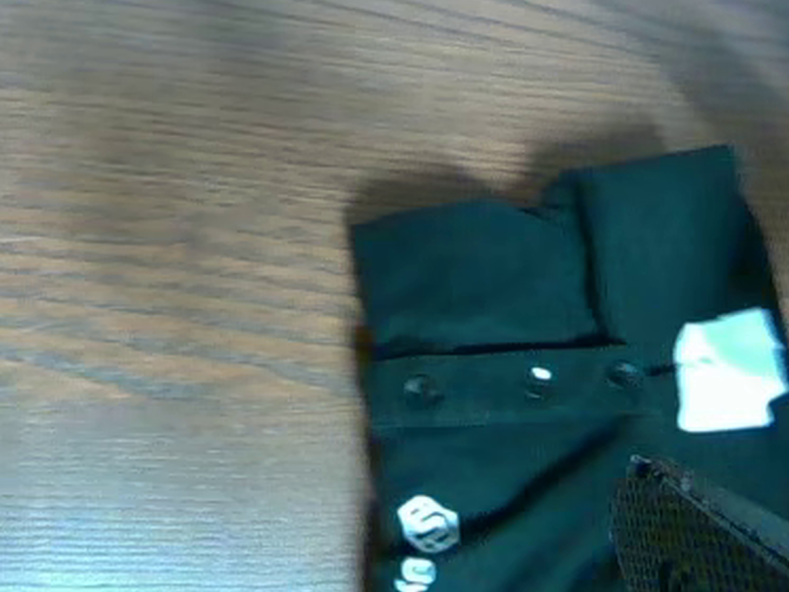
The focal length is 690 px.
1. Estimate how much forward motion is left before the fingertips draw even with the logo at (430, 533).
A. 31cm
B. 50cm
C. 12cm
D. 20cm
C. 12cm
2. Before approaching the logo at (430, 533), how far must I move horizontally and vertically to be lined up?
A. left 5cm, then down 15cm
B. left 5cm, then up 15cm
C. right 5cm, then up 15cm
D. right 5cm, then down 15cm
D. right 5cm, then down 15cm
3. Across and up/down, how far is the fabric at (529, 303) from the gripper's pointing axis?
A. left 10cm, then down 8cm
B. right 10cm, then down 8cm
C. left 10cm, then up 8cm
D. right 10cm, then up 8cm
B. right 10cm, then down 8cm
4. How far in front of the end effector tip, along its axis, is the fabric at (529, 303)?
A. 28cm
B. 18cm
B. 18cm
